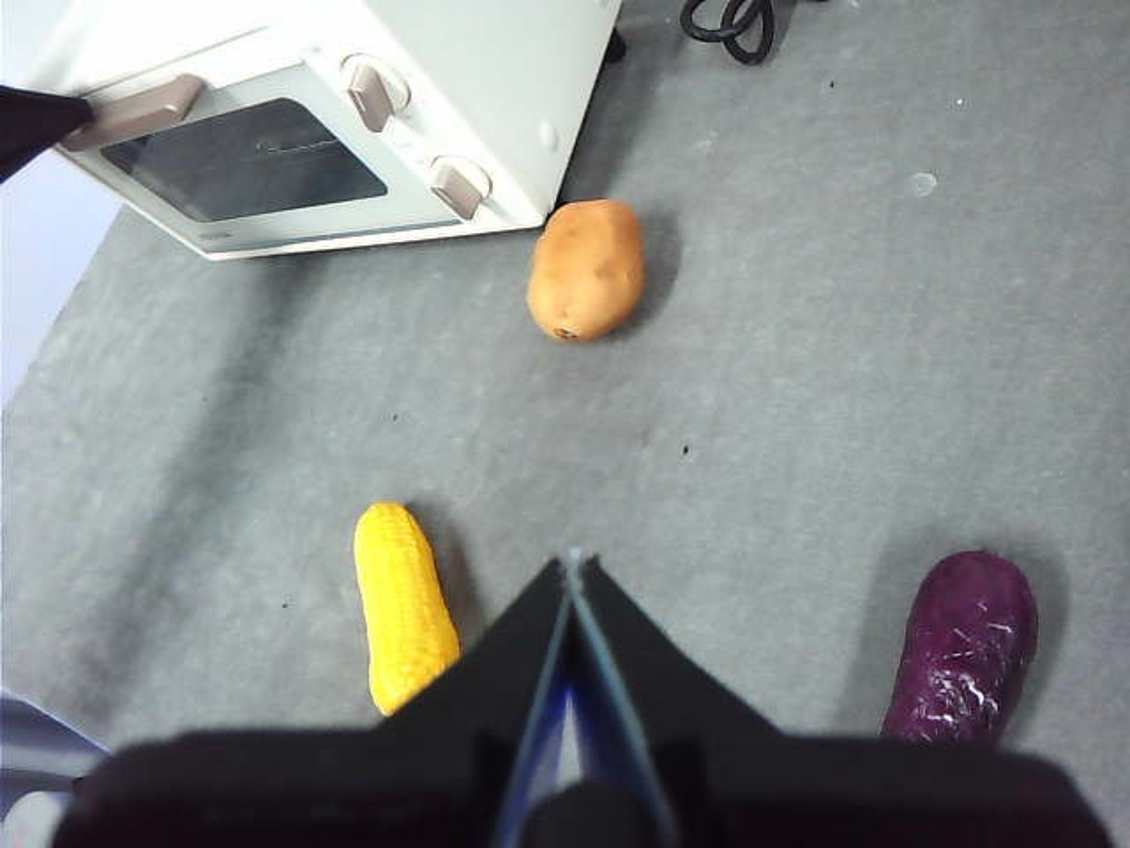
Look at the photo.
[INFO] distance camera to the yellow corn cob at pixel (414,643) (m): 0.395
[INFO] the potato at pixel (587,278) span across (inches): 2.4
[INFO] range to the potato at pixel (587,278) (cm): 42.8
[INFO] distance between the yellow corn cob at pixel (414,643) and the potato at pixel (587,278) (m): 0.209
